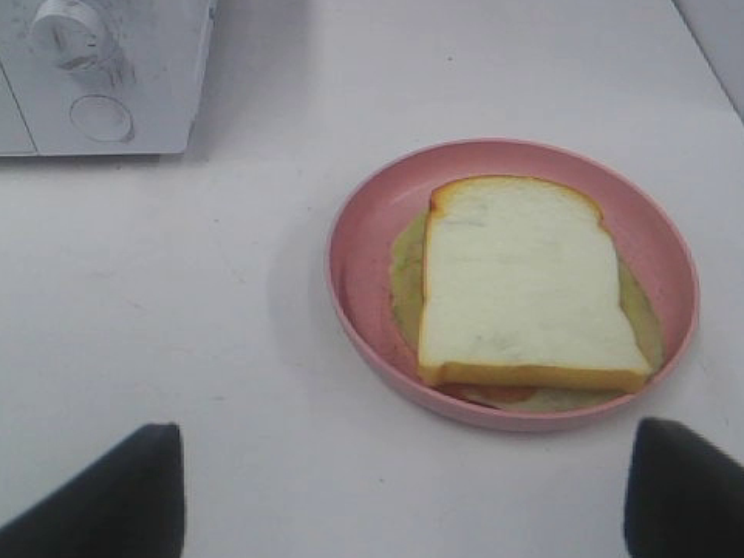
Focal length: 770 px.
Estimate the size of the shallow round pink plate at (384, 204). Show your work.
Physical size ≈ 20.5 cm
Opposite edges: (330, 285), (696, 285)
Size in pixels = 696 - 330 = 366 px
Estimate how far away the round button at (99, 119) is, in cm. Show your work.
Physical size ≈ 3.6 cm
Opposite edges: (71, 119), (132, 119)
Size in pixels = 132 - 71 = 61 px
Distance = focal length · physical size / size in pixels = 770 · 3.6 / 61 = 45.4 cm
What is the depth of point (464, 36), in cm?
64.1
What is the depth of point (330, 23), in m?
0.645
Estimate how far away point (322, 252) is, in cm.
47.8
